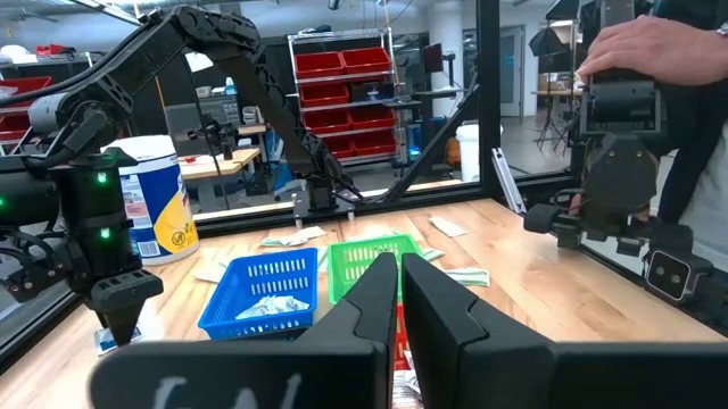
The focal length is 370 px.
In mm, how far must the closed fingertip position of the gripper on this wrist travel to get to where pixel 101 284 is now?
378

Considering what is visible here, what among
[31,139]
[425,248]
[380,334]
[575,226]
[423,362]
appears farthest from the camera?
[425,248]

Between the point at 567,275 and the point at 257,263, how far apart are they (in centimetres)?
40.2

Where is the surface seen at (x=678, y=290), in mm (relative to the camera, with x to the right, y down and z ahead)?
(323, 85, 378)

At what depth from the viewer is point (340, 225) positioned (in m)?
0.72

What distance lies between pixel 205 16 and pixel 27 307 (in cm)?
46.3

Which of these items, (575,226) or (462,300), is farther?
(575,226)

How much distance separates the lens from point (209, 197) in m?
2.04

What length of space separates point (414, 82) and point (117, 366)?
153.96 inches

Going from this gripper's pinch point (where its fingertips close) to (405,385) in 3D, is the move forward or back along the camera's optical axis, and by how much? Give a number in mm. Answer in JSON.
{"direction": "forward", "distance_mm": 189}

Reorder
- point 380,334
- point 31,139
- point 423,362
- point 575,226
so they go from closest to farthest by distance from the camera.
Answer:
1. point 380,334
2. point 423,362
3. point 31,139
4. point 575,226

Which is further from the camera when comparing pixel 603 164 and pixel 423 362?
pixel 603 164

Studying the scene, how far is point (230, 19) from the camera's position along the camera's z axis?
49.9 cm

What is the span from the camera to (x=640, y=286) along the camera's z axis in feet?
1.40

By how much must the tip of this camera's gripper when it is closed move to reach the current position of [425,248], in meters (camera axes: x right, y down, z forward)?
(0.083, 0.045, 0.476)

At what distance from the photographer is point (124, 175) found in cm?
56.6

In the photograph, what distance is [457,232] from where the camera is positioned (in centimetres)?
63.3

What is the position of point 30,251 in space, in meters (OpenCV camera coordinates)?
(-0.307, 0.040, 0.332)

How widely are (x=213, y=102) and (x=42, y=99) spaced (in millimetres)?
2593

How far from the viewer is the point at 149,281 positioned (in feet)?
1.22

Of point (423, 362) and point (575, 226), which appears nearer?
point (423, 362)

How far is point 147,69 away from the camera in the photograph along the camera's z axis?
16.36 inches

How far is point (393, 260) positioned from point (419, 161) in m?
0.71

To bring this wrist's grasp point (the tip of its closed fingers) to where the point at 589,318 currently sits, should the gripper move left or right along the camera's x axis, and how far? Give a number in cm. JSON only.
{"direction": "right", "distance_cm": 22.5}

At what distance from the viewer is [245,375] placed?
0.04 meters

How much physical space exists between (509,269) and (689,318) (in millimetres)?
189

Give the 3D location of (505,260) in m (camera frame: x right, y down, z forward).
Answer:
(0.198, 0.075, 0.524)
